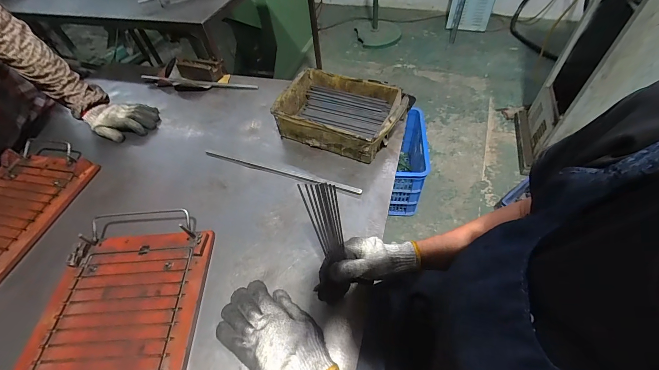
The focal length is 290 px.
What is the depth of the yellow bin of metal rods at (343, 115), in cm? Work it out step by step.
Opposite edges: (278, 95), (393, 131)
Real size ~ 26.8 cm
Size in the image = sqrt((393 - 278)**2 + (131 - 95)**2) = 121 px
Distance from the camera = focal length * real size / size in the image = 290 * 26.8 / 121 = 64.2 cm
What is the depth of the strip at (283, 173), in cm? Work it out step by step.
Opposite edges: (205, 151), (362, 192)
Real size ~ 33.6 cm
Size in the image = sqrt((362 - 205)**2 + (192 - 151)**2) = 162 px
Distance from the camera = focal length * real size / size in the image = 290 * 33.6 / 162 = 60.1 cm
